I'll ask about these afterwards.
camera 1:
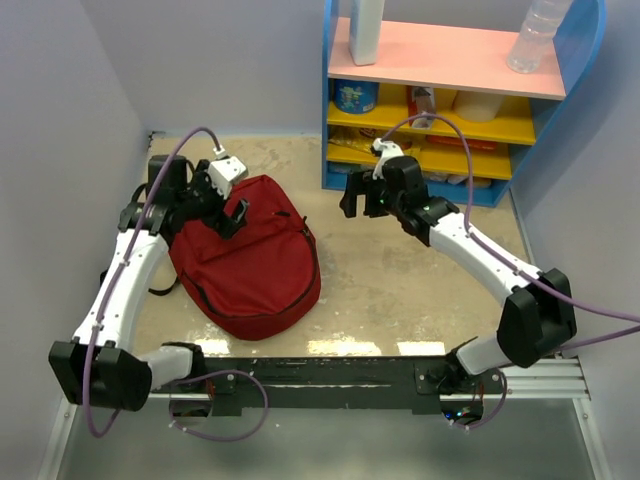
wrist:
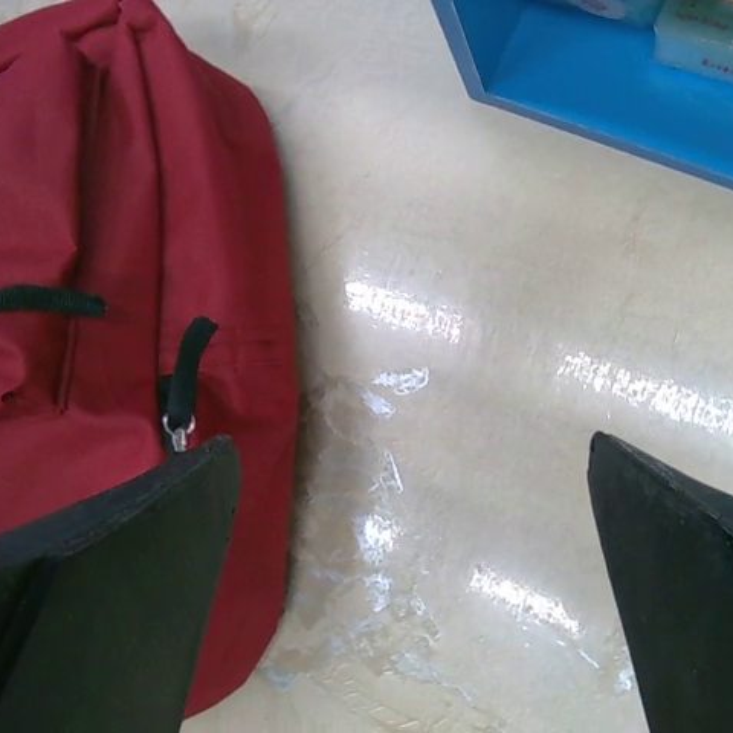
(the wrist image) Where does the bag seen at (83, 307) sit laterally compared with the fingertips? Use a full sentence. Measured sideways from the fingers, the position of the bag seen at (83, 307) is 0.139 m to the left.
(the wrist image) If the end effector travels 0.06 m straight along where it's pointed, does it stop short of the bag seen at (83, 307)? yes
